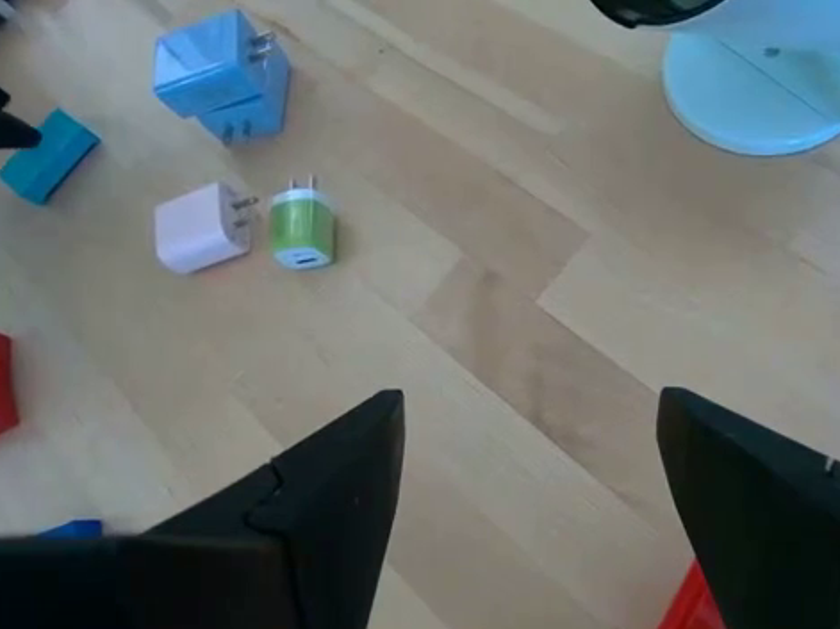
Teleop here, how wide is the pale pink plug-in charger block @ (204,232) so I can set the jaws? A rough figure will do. I'd say 2 inches.
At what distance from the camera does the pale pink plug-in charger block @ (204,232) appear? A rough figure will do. Roughly 13 inches from the viewpoint.
